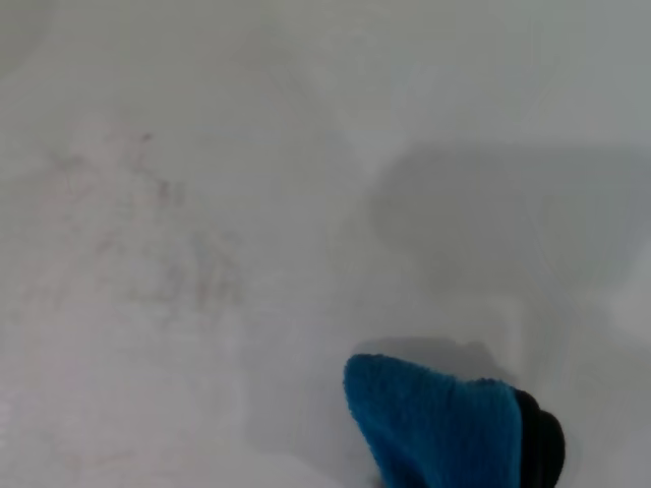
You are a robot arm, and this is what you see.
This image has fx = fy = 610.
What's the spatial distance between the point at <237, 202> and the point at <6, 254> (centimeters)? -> 7.0 centimeters
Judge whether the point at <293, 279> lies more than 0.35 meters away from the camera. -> nope
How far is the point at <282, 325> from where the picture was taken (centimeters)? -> 19.9 centimeters
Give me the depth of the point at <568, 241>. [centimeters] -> 21.3 centimeters
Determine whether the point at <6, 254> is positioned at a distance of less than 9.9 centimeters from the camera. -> nope
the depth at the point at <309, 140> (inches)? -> 8.0 inches
